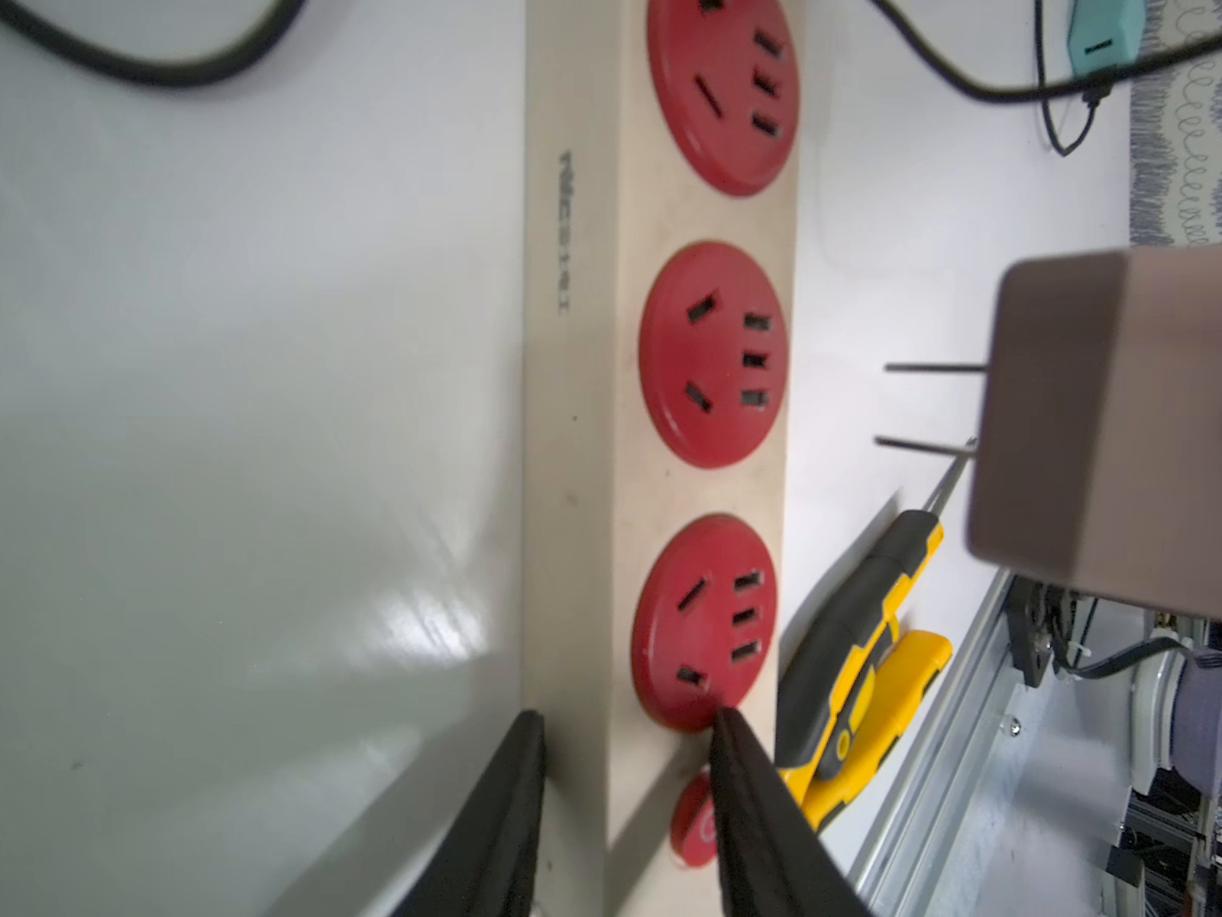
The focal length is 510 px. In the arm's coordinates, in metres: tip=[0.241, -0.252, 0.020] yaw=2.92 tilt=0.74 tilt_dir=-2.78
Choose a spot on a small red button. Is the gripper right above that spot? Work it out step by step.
Small red button: pixel (691, 825)
Spot straight below the gripper: (630, 737)
Error right in the image: about 0.005 m
Error up in the image: about -0.011 m
Image right, in the arm's axes = (cos(yaw), sin(yaw)) = (cos(2.92), sin(2.92)) = (-0.976, 0.220)
Image up, in the arm's axes = (-sin(yaw), cos(yaw)) = (-0.220, -0.976)
Move = error right * image right + error up * image up = 0.005 * (-0.976, 0.220) + (-0.011) * (-0.220, -0.976) = (-0.002, 0.012) m
Goal = tip + move = (0.241, -0.252) + (-0.002, 0.012) = (0.239, -0.240) m
Distance to move = sqrt((-0.002)^2 + 0.012^2) = 0.012 m
Lined up (within 0.02 m)? 0.012 < 0.02, so yes
